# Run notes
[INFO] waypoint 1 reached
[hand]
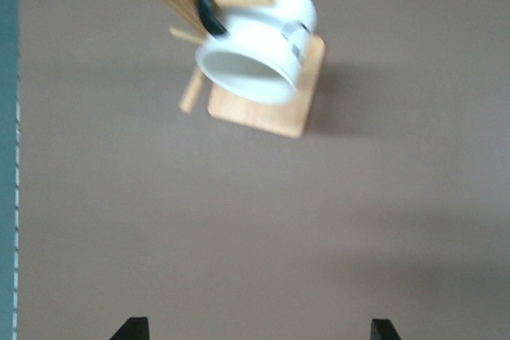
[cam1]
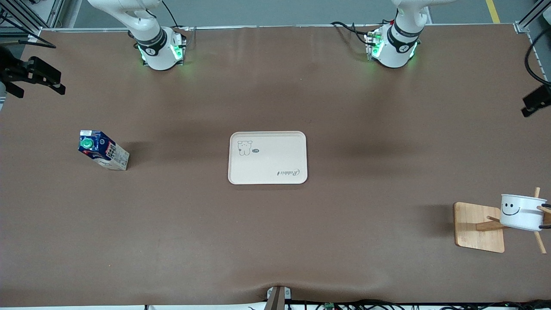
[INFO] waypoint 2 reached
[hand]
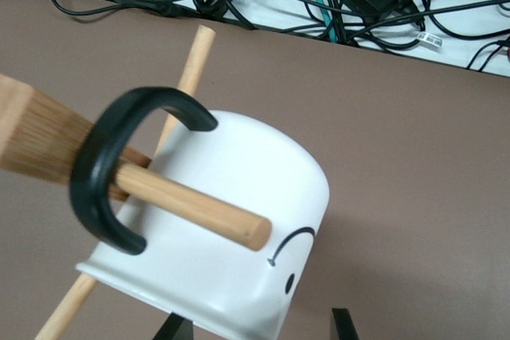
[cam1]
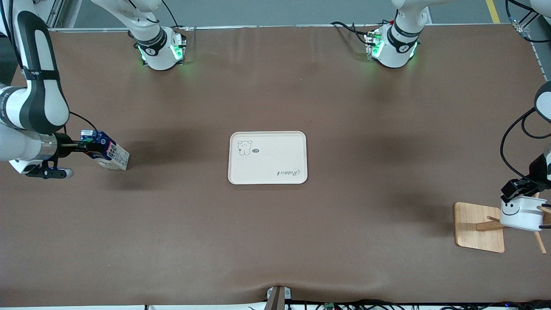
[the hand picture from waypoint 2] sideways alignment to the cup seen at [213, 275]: 0.015 m left
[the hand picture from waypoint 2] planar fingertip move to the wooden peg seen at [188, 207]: 0.017 m left, then 0.064 m up
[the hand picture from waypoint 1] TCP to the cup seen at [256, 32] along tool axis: 0.165 m
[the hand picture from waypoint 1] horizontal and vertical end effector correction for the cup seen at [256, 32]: 0.012 m left, then 0.185 m up
